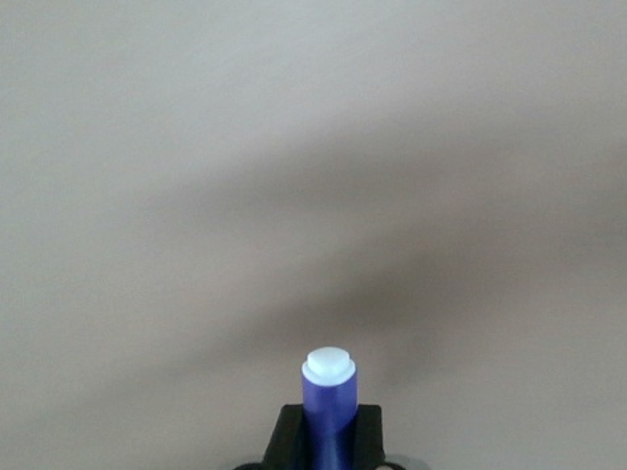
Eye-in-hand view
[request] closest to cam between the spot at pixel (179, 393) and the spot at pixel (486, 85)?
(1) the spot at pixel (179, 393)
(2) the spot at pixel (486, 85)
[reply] 2
